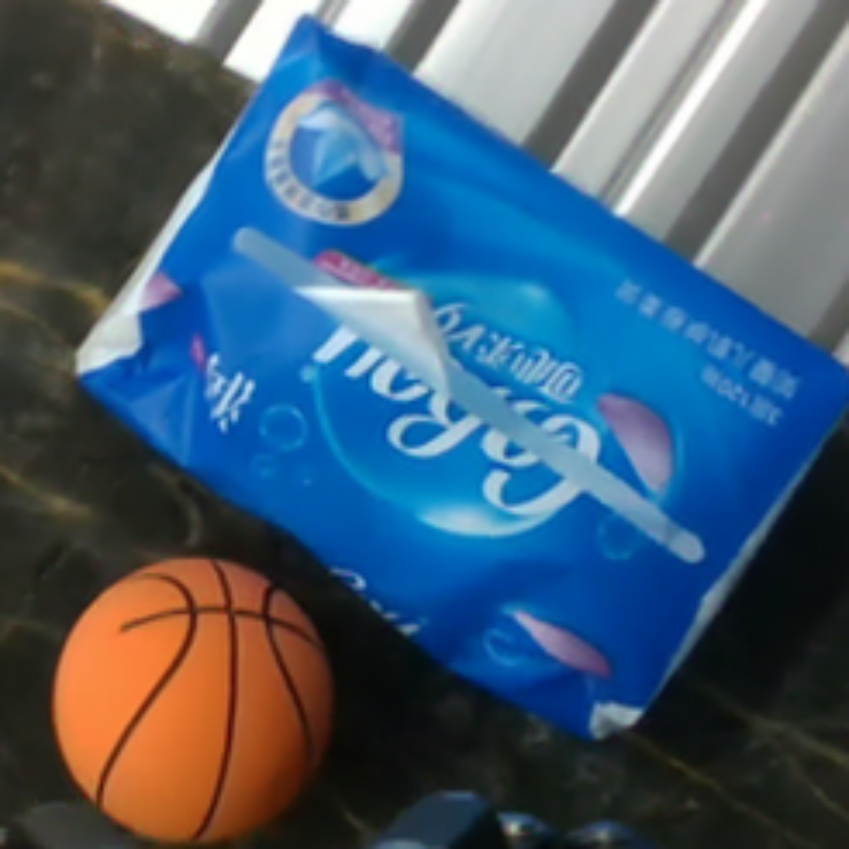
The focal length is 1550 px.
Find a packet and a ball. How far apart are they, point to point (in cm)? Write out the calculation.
Packet: at (471, 422), depth: about 31.0 cm
Ball: at (194, 698), depth: about 31.2 cm
Offset in the image plane: about 7.8 cm
Depth offset = 31.2 - 31.0 = 0.2 cm
Straight-line distance = sqrt(offset in the image plane^2 + depth offset^2) = sqrt(7.8^2 + 0.2^2) = 7.8 cm
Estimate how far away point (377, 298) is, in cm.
30.9
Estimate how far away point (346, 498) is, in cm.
32.2
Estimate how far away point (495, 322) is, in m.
0.318
